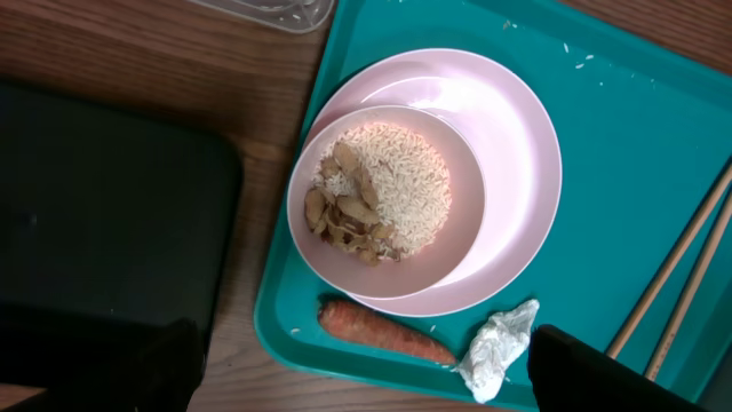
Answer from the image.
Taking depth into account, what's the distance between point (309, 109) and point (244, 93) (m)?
0.047 m.
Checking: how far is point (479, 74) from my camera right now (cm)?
24.8 cm.
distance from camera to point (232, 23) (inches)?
9.2 in.
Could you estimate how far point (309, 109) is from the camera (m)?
0.235 m.
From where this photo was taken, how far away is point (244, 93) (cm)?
24.5 cm.
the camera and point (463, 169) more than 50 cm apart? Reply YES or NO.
NO.
